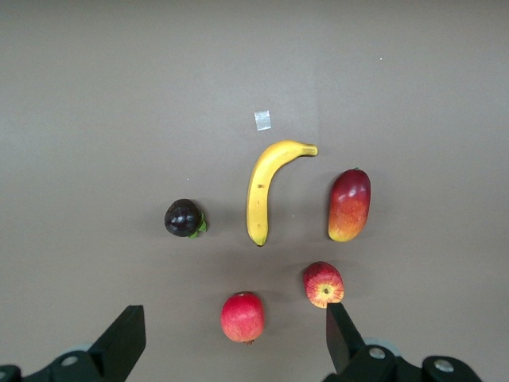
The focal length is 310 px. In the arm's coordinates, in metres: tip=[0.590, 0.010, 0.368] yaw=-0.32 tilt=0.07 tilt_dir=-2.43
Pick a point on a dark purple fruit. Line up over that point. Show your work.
Dark purple fruit: at (184, 220)
Where the gripper would land: (258, 201)
Offset right in the image ≈ -0.115 m
Offset up in the image ≈ -0.025 m
Image right, in the arm's axes = (cos(yaw), sin(yaw)) = (cos(-0.32), sin(-0.32)) = (0.949, -0.315)
Image up, in the arm's axes = (-sin(yaw), cos(yaw)) = (0.315, 0.949)
Move = offset right × image right + offset up × image up = -0.115 × (0.949, -0.315) + (-0.025) × (0.315, 0.949) = (-0.117, 0.013) m
Goal = tip + move = (0.590, 0.010) + (-0.117, 0.013) = (0.473, 0.023) m
Distance to move = √((-0.117)² + 0.013²) = 0.118 m
Lined up already (within 0.02 m)? 0.118 ≥ 0.02, so no
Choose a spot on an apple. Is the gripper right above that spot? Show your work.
Apple: at (322, 278)
Where the gripper would land: (258, 201)
Offset right in the image ≈ 0.102 m
Offset up in the image ≈ -0.124 m
Image right, in the arm's axes = (cos(yaw), sin(yaw)) = (cos(-0.32), sin(-0.32)) = (0.949, -0.315)
Image up, in the arm's axes = (-sin(yaw), cos(yaw)) = (0.315, 0.949)
Move = offset right × image right + offset up × image up = 0.102 × (0.949, -0.315) + (-0.124) × (0.315, 0.949) = (0.058, -0.150) m
Goal = tip + move = (0.590, 0.010) + (0.058, -0.150) = (0.648, -0.140) m
Distance to move = √(0.058² + (-0.150)²) = 0.161 m
Lined up (within 0.02 m)? 0.161 ≥ 0.02, so no
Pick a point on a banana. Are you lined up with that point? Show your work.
Banana: at (283, 151)
Where the gripper would land: (258, 201)
Offset right in the image ≈ 0.041 m
Offset up in the image ≈ 0.079 m
Image right, in the arm's axes = (cos(yaw), sin(yaw)) = (cos(-0.32), sin(-0.32)) = (0.949, -0.315)
Image up, in the arm's axes = (-sin(yaw), cos(yaw)) = (0.315, 0.949)
Move = offset right × image right + offset up × image up = 0.041 × (0.949, -0.315) + 0.079 × (0.315, 0.949) = (0.064, 0.062) m
Goal = tip + move = (0.590, 0.010) + (0.064, 0.062) = (0.654, 0.072) m
Distance to move = √(0.064² + 0.062²) = 0.089 m
Lined up (within 0.02 m)? 0.089 ≥ 0.02, so no
